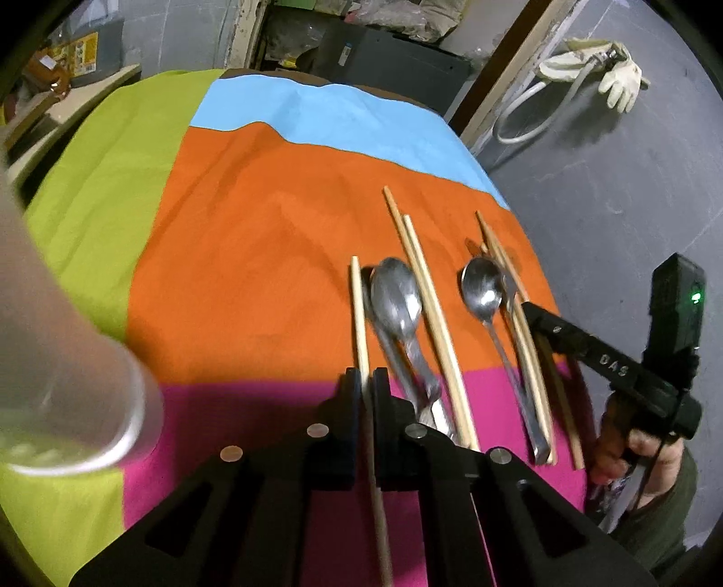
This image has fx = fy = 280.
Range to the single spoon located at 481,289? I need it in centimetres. 18.4
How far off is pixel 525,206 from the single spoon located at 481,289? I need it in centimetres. 73.7
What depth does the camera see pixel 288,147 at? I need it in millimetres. 189
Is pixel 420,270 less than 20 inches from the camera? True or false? true
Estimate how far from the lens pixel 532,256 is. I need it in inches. 10.3
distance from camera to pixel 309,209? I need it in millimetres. 169
